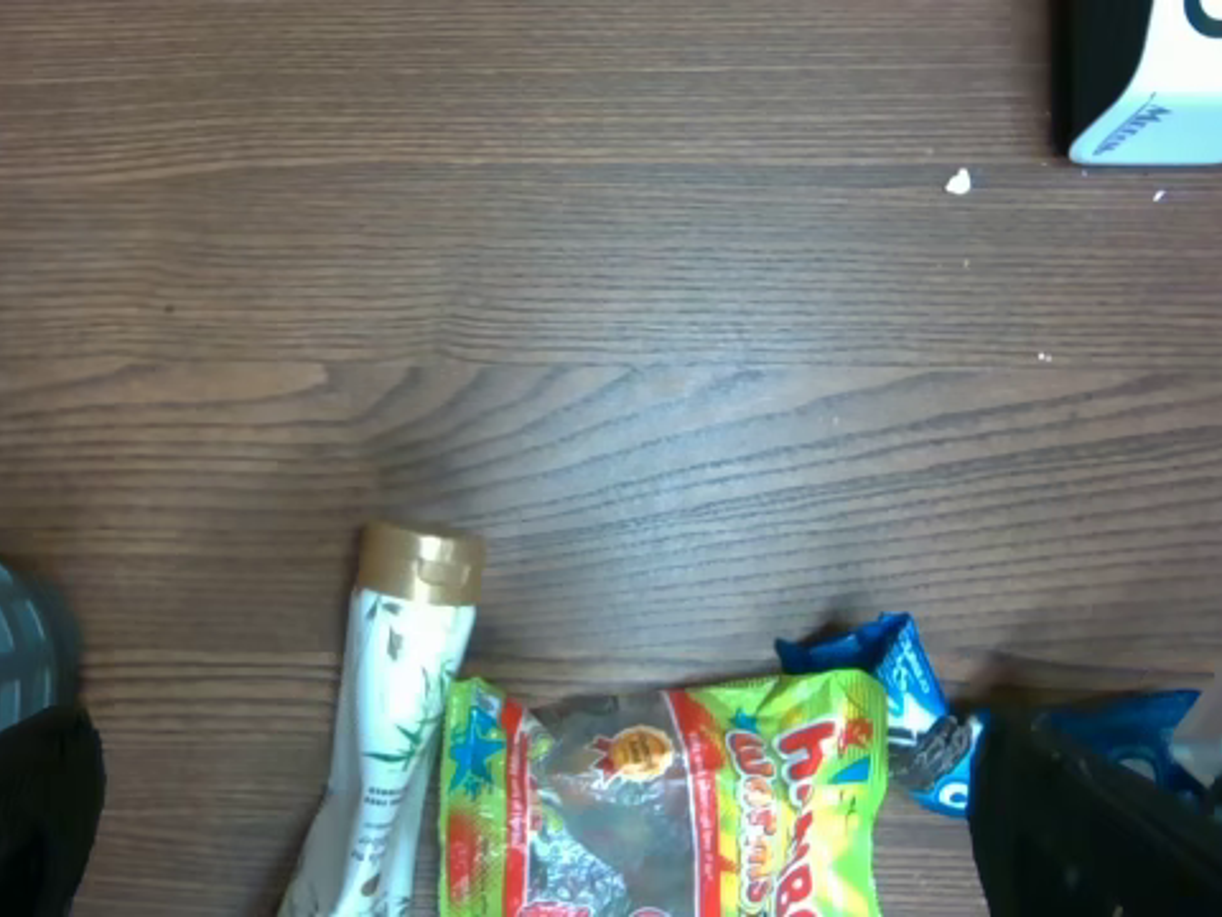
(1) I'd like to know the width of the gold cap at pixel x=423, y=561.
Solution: Somewhere near 2.7 cm.
